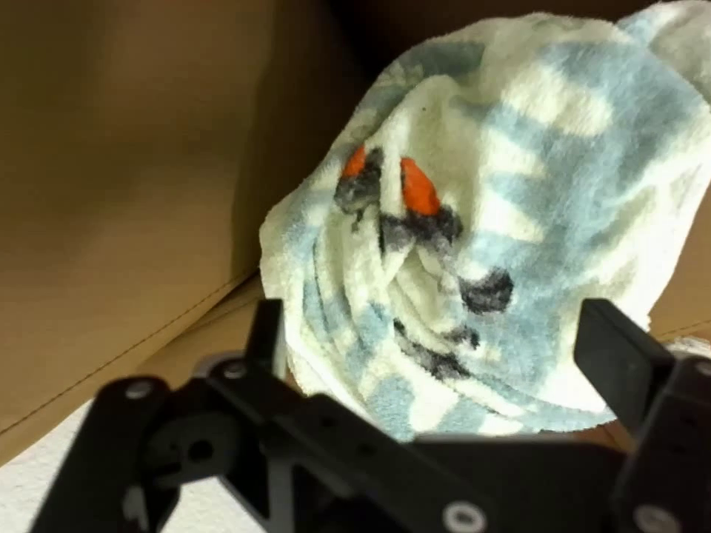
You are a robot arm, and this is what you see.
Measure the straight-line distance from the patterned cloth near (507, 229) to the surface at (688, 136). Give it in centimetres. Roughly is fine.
7

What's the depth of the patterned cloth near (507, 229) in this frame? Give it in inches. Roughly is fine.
9

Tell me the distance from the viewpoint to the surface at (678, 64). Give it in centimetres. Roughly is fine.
20

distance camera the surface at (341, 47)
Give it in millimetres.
461

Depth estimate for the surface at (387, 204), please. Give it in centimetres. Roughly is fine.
24

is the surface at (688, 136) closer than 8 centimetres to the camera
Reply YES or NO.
NO

